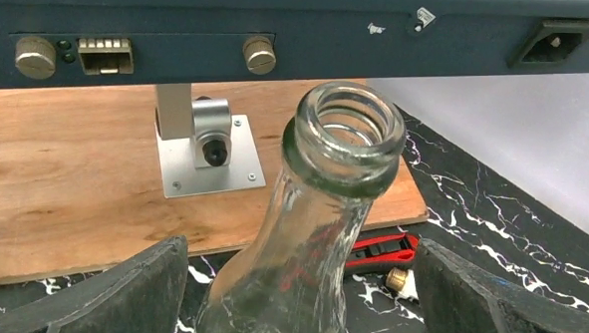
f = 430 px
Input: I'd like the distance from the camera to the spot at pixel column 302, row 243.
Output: 13.3 cm.
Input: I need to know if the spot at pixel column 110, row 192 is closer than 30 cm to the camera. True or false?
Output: False.
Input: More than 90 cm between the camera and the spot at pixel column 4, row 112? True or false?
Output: False.
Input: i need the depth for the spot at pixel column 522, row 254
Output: 46.2 cm.
